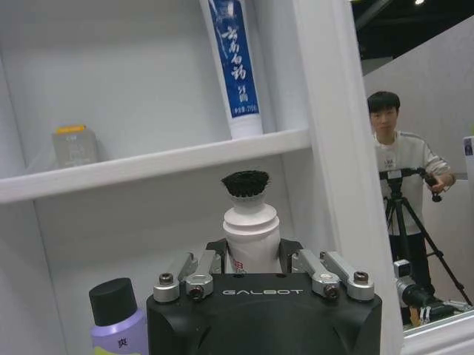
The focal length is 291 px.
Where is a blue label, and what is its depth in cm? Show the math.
Position in the image: (235, 67)
Opposite edges: (220, 59), (248, 54)
Span in pixels = √((248 − 220)² + (59 − 54)²) = 28 px
True span ≈ 2.6 cm
Distance = focal length × true span ÷ span in pixels = 291 × 2.6 ÷ 28 = 27.0 cm
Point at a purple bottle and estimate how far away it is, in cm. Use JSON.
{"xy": [118, 325], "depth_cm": 23.0}
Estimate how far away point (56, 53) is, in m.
0.294
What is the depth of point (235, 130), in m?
0.284
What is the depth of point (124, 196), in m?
0.310
